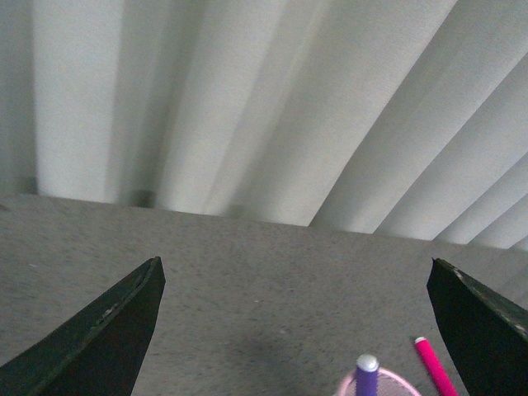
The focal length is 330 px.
In end-effector coordinates, the vertical delta from the gripper's pointing axis to the purple pen is 14.7 centimeters down.
In the photo, the purple pen is found to the right of the gripper.
Along the camera's viewing axis, the purple pen is 23.3 centimeters out.
